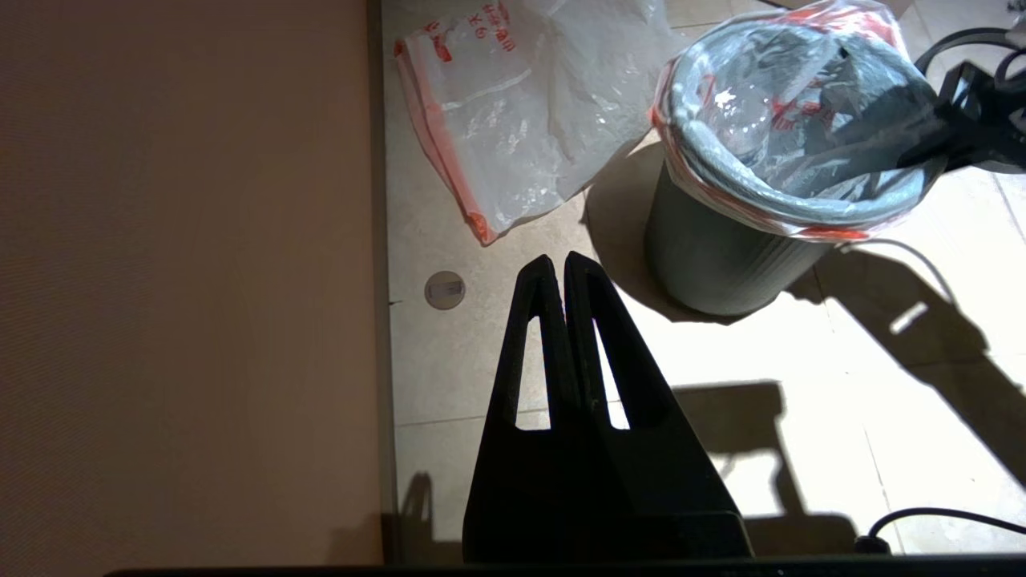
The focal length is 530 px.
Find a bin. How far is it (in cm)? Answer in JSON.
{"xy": [705, 272], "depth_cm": 63.5}
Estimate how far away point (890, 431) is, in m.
0.68
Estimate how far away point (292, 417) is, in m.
0.40
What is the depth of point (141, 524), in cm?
24.0
